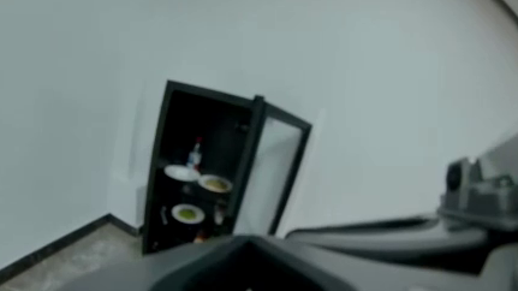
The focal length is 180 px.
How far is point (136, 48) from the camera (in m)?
0.973
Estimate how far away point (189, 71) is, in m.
0.964
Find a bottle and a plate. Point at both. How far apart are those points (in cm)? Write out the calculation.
Bottle: at (195, 156), depth ≈ 92.6 cm
Plate: at (177, 209), depth ≈ 83.3 cm
Offset across the image ≈ 26.8 cm
Depth offset = 92.6 - 83.3 = 9.3 cm
Total distance = √(offset across the image² + depth offset²) = √(26.8² + 9.3²) = 28.4 cm
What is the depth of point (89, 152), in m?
0.869
